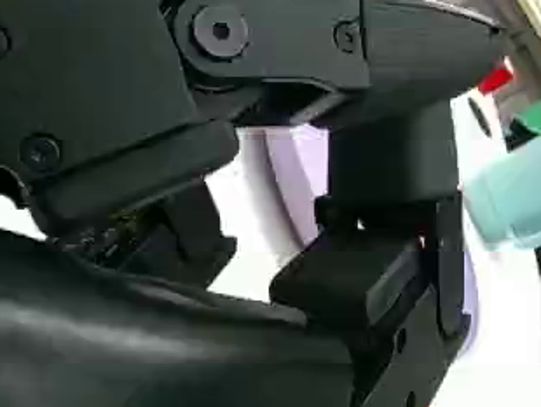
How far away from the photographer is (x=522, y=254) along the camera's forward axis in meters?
0.66

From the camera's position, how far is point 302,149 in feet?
1.04

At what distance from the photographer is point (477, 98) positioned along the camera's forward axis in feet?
2.72

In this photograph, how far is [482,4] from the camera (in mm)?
1867

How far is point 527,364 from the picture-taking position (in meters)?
0.52

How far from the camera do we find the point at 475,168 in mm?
672

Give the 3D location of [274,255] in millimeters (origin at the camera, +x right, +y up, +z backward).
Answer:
(3, -22, -293)

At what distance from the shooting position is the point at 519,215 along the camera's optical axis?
21.73 inches

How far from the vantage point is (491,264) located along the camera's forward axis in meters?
0.56

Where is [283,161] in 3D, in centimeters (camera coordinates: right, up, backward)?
(0.7, 1.9, -31.0)

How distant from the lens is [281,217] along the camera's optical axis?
0.31m
